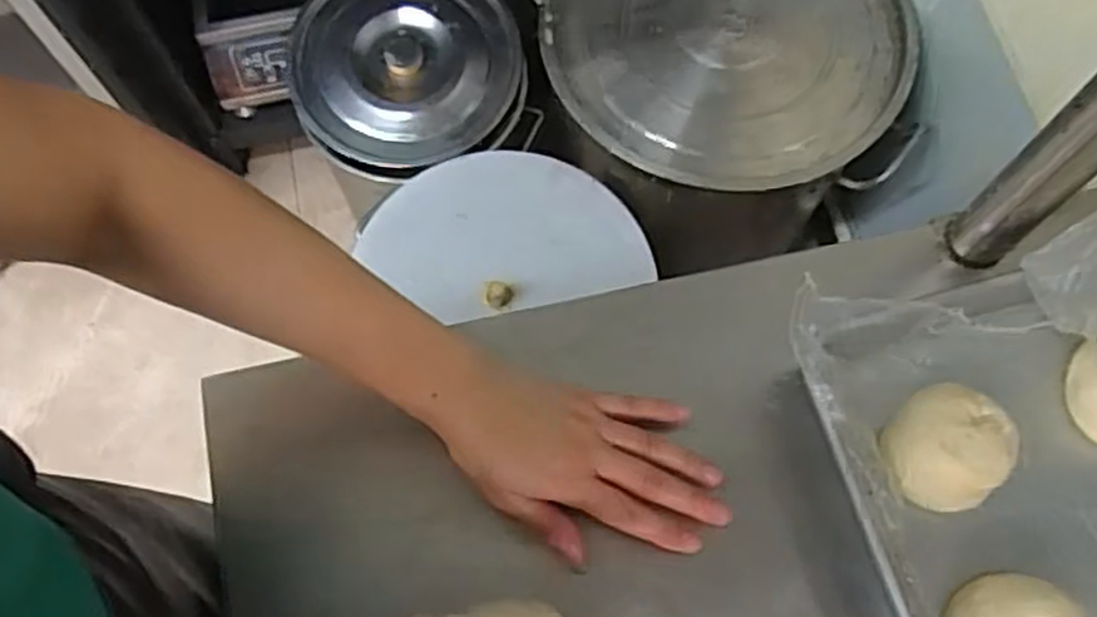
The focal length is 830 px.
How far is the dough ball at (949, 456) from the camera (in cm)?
48.2
